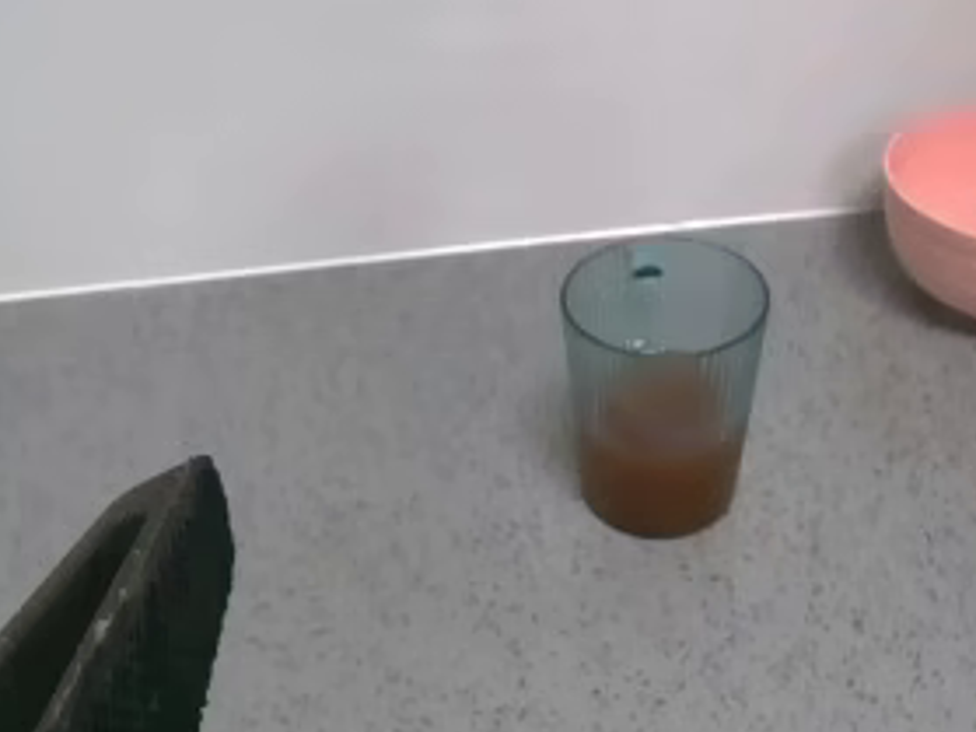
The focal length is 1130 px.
Input: Sweeping your gaze down the frame from its upper edge, which would you notice first, the cup or the liquid?
Output: The cup
Input: In the picture, is moving to the liquid from the centre a move towards or away from the left edge?
Output: Away from
